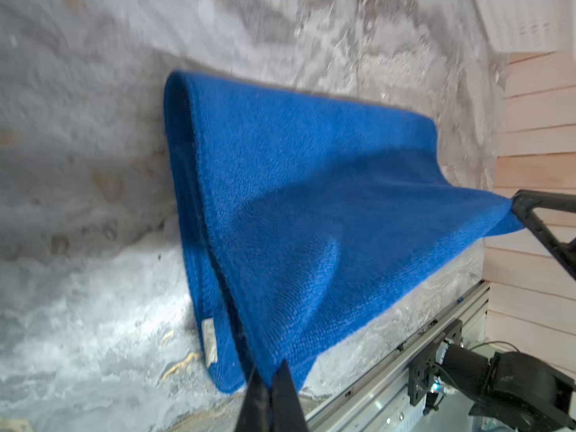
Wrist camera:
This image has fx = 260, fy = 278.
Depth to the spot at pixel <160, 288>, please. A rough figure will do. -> The camera is 15 cm from the spot at pixel <160, 288>.
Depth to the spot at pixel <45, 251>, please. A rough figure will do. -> The camera is 11 cm from the spot at pixel <45, 251>.
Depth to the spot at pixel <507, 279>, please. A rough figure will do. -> The camera is 66 cm from the spot at pixel <507, 279>.
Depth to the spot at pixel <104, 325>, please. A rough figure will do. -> The camera is 13 cm from the spot at pixel <104, 325>.
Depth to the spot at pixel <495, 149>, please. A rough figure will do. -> The camera is 58 cm from the spot at pixel <495, 149>.
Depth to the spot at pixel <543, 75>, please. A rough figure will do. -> The camera is 58 cm from the spot at pixel <543, 75>.
